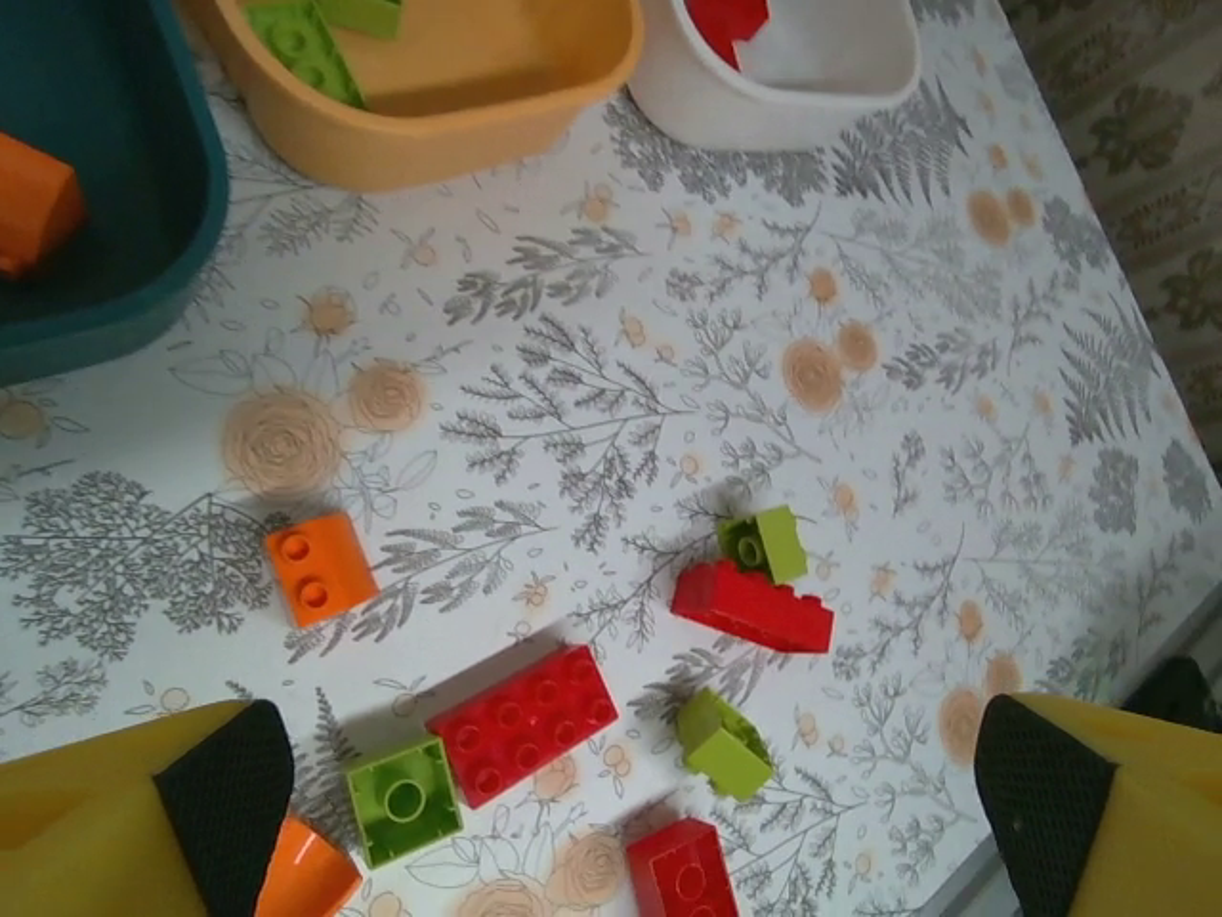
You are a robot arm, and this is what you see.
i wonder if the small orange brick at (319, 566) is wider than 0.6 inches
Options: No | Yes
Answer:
Yes
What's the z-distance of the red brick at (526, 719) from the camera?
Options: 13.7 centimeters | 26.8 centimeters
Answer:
26.8 centimeters
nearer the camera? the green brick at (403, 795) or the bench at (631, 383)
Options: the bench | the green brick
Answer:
the green brick
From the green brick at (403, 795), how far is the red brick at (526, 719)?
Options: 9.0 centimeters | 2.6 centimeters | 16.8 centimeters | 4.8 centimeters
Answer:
4.8 centimeters
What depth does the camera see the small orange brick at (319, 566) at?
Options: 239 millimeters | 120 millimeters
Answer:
239 millimeters
